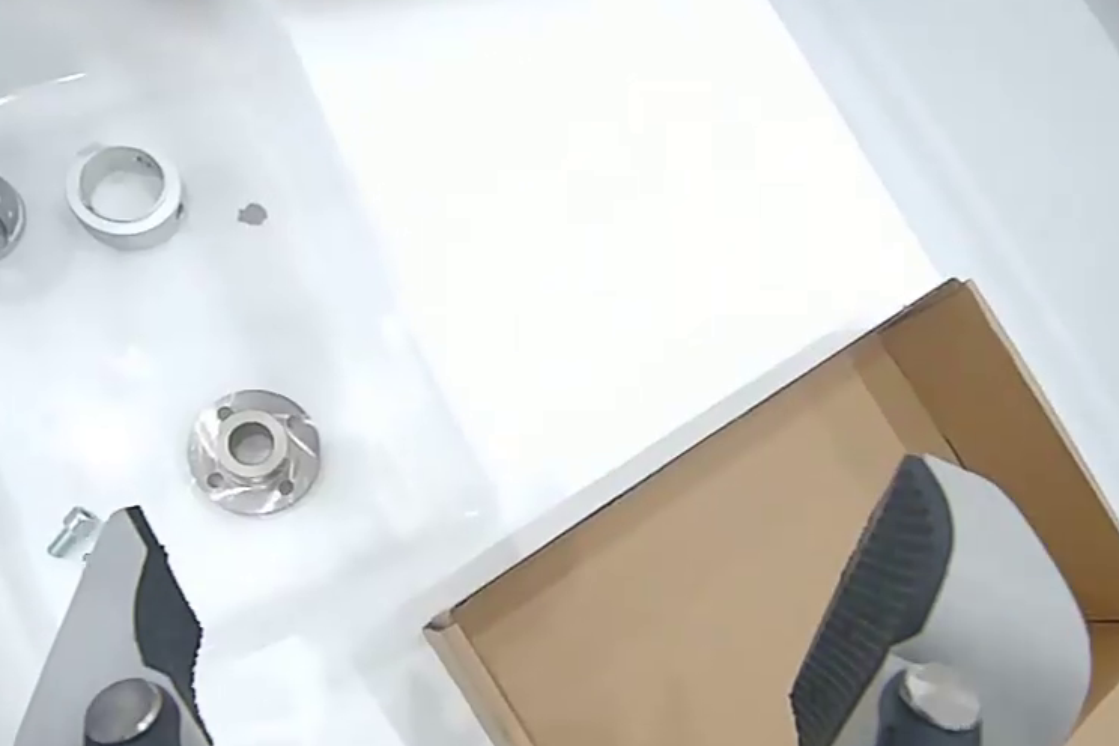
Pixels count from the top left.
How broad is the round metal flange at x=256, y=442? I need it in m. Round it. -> 0.05 m, roughly.
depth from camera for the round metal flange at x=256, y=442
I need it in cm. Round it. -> Roughly 32 cm from the viewpoint.
